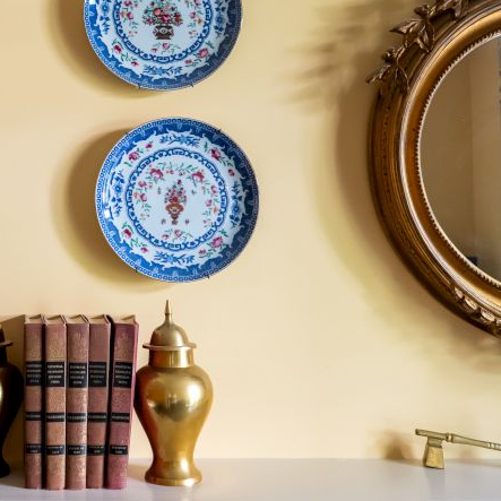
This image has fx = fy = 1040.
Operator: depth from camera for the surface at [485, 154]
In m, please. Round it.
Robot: 1.54 m from the camera.
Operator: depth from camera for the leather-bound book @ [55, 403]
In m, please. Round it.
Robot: 1.40 m from the camera.
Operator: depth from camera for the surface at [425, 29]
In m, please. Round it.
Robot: 1.52 m from the camera.
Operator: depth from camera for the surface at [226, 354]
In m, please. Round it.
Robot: 1.53 m from the camera.
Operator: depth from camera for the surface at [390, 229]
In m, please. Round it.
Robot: 1.53 m from the camera.
